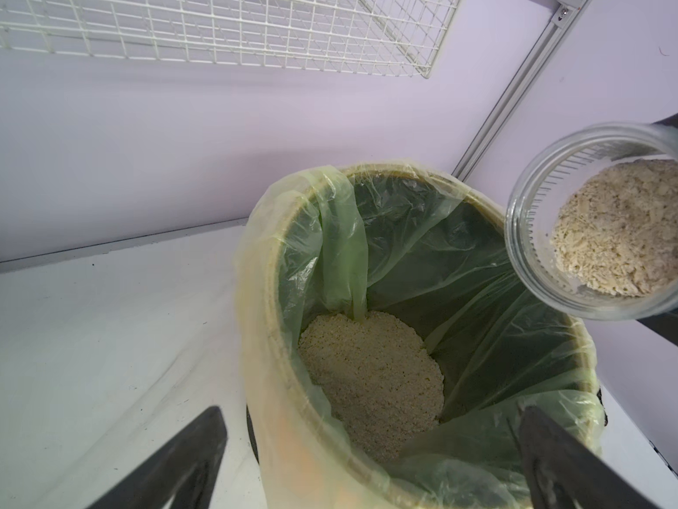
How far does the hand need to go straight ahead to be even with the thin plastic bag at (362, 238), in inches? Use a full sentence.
The axial distance from the jaws to the thin plastic bag at (362, 238) is 6.9 in.
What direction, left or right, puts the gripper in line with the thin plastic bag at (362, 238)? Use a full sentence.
Horizontally, the thin plastic bag at (362, 238) is offset from the gripper to the left.
